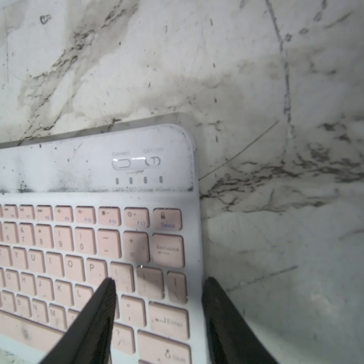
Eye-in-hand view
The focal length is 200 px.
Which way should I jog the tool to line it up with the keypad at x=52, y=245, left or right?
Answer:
Going by the photo, left.
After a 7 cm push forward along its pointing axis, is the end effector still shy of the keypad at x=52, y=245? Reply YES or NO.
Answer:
NO.
